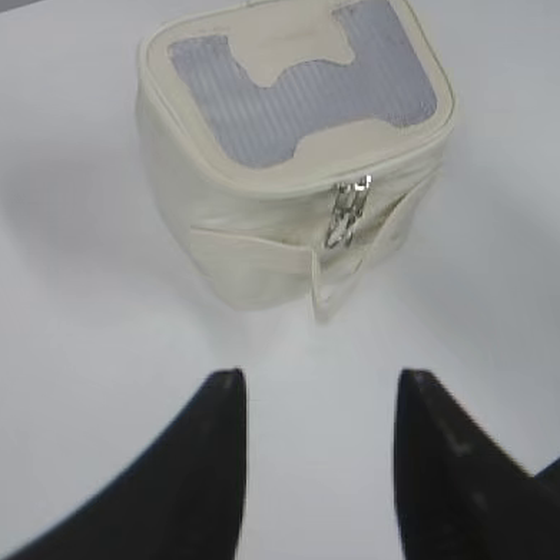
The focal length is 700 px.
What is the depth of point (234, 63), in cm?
41.9
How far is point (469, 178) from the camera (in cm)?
56.1
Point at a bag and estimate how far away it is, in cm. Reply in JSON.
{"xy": [297, 115], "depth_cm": 40.1}
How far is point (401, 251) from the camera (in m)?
0.515
